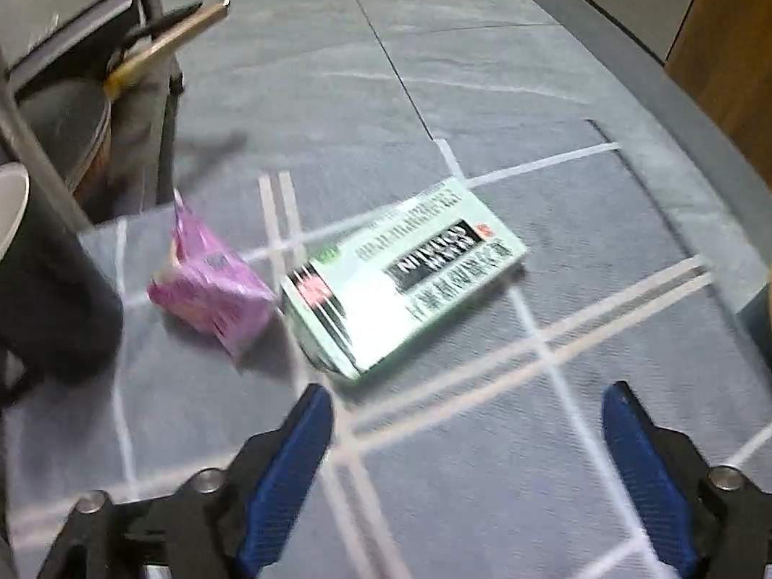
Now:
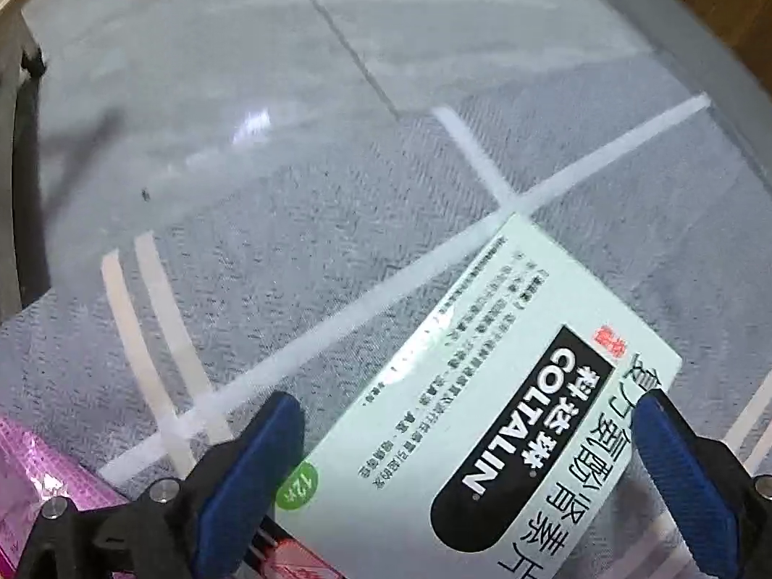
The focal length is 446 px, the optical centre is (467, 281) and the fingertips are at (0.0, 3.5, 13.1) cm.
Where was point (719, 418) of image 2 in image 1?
[565, 305]
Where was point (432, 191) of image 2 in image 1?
[425, 172]
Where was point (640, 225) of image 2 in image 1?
[536, 200]
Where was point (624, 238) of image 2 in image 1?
[522, 204]
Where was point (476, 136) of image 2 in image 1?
[454, 152]
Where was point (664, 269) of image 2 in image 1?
[544, 222]
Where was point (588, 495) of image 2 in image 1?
[457, 289]
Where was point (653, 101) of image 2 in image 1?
[573, 144]
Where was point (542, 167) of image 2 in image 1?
[485, 168]
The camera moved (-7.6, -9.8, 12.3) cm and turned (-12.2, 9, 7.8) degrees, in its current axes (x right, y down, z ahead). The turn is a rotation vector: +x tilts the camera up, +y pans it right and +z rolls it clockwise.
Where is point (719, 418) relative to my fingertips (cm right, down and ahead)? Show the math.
Match in image 1: (565, 305)
Lens distortion: too large to triangulate
Estimated depth: about 13.8 cm
Right of the camera: about 9.2 cm
Down from the camera: about 5.0 cm
From the fingertips = (right, down, depth) - fingertips = (9.2, 5.0, 13.8) - (0.0, 3.5, 13.1) = (9.2, 1.5, 0.7) cm
Between the fingers? no
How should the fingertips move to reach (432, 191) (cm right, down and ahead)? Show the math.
Match in image 1: (425, 172)
Lens distortion: small
Without the rotation = (425, 172) rotated by (12.2, -9, -7.8) degrees = (323, 72)
Parallax in y = 72 - 191 = -119 px
Pixels from centre = 72 - 281 = -209 px
Depth = (focal length * move down - pixels from centre * move ahead) / parallax = (446 * (-9.8) - (-209) * 12.3) / (-119) = (-4370.8 - (-2570.7)) / (-119) = -1800.1 / (-119) = 15.1 cm
Right of the camera = (x - centre x) * depth / focal length = (432 - 467) * 15.1 / 446 = -1.2 cm
Down from the camera = (y - centre y) * depth / focal length = (191 - 281) * 15.1 / 446 = -3.0 cm
From the fingertips = (right, down, depth) - fingertips = (-1.2, -3.0, 15.1) - (0.0, 3.5, 13.1) = (-1.2, -6.5, 2.0) cm
Between the fingers? no
